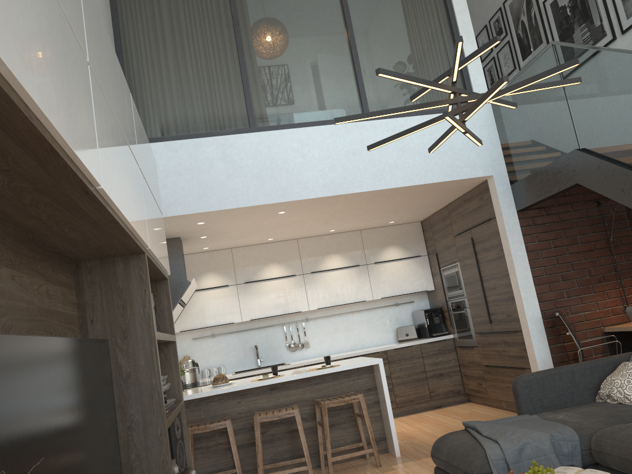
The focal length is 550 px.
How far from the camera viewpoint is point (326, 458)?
490 centimetres

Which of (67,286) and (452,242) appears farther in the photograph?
(452,242)

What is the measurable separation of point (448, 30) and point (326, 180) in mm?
2168

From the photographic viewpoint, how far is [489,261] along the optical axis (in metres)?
5.78

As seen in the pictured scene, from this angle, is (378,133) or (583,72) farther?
(378,133)

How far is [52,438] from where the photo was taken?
4.72 ft

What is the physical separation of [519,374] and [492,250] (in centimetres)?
127

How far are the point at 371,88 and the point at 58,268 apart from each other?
157 inches

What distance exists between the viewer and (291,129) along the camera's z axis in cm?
521

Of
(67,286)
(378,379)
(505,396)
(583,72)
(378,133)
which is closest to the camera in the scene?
(67,286)

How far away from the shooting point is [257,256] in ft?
23.0

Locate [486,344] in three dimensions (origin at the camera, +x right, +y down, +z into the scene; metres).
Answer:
(1.90, 1.20, 6.11)

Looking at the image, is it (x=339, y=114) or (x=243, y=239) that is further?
(x=243, y=239)

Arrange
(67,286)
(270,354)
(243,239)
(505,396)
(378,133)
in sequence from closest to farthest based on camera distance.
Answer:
1. (67,286)
2. (378,133)
3. (505,396)
4. (243,239)
5. (270,354)

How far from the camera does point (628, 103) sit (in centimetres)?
390

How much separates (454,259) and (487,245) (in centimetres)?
88

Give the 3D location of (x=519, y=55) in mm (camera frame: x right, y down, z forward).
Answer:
(2608, -2316, 6999)

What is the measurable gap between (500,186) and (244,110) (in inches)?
103

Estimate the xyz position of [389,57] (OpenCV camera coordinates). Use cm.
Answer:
(75, -183, 558)

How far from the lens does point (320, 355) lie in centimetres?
722

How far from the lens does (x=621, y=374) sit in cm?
360

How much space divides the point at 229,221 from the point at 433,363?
10.6 feet

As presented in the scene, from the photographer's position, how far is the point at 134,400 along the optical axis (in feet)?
7.78
